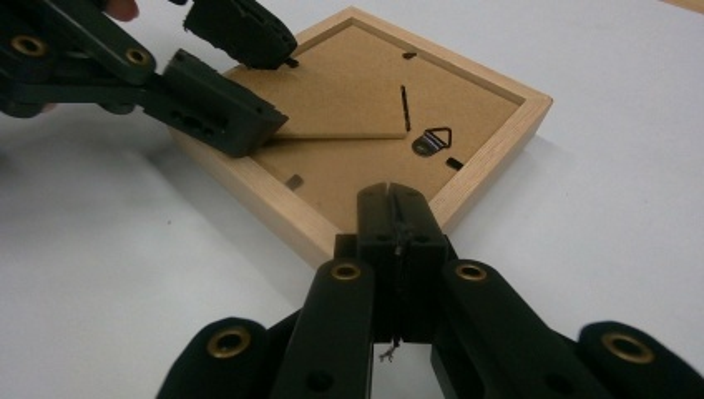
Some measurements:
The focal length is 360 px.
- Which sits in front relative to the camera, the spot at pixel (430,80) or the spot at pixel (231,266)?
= spot at pixel (231,266)
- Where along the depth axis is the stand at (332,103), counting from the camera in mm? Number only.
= 153
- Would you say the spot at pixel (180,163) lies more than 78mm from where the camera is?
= Yes.
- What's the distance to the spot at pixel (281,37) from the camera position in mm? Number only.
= 151
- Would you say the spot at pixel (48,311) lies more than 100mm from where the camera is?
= Yes.
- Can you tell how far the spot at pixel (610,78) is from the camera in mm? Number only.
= 214
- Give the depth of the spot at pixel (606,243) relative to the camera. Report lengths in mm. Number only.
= 147
